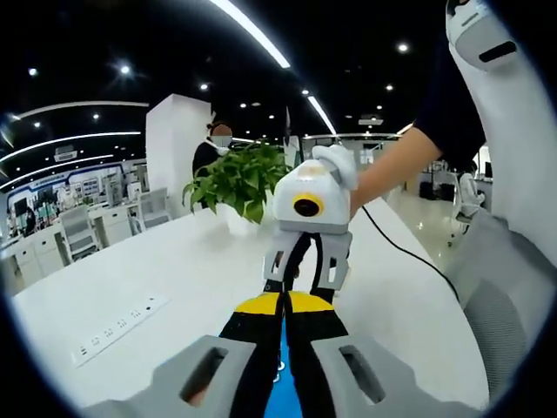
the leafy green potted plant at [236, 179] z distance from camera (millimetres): 561
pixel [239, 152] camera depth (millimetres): 648
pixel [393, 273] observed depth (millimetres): 339
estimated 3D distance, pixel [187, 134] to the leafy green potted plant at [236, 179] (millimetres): 3101
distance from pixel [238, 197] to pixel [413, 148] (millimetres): 489
